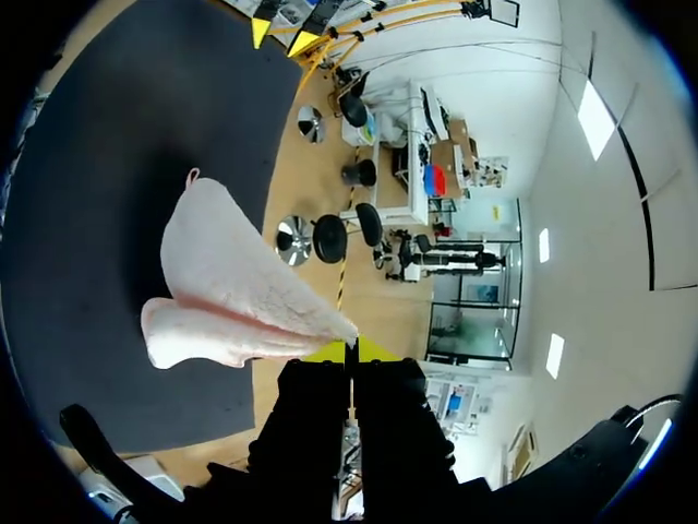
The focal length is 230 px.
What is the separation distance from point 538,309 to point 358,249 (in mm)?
3479

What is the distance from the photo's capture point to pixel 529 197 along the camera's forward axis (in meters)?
3.779

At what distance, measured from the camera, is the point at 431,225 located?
4.680 meters

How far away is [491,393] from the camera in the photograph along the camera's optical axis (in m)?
2.801

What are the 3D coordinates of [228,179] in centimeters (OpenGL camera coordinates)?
(-29.1, 18.3, -45.3)

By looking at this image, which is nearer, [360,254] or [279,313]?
[279,313]

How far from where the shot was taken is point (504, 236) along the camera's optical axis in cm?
426.4

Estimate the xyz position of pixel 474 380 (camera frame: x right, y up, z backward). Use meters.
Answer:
(1.989, -2.006, -3.020)

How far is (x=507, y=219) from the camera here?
421.3cm

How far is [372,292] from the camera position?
103.42 inches

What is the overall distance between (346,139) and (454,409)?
13.773ft

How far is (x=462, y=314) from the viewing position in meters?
4.586

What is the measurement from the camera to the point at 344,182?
6.925 ft

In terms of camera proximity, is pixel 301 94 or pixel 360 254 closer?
pixel 301 94

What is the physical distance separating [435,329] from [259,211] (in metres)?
5.098

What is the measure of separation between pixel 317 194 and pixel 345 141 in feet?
2.419

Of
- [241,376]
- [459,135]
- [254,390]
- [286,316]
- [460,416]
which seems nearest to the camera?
[286,316]

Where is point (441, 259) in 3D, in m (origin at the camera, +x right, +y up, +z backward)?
(1.119, -0.008, -2.818)

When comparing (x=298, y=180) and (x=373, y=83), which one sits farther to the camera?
(x=373, y=83)

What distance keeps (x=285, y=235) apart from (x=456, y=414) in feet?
12.435

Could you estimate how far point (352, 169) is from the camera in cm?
200.5

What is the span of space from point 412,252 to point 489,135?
2064 millimetres

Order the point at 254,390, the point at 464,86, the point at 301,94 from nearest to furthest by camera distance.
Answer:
the point at 254,390
the point at 301,94
the point at 464,86
